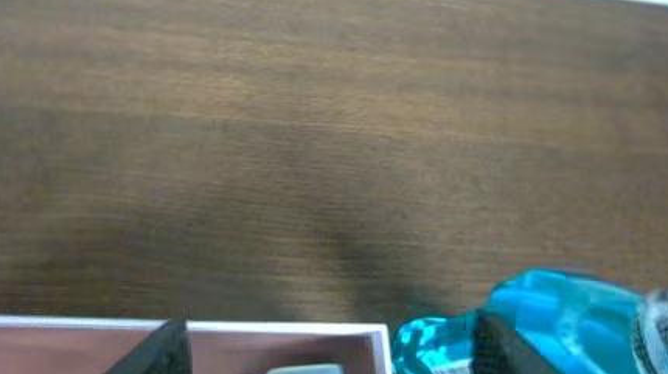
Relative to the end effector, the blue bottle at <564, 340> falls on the right.
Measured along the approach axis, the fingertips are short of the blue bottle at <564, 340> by three centimetres.
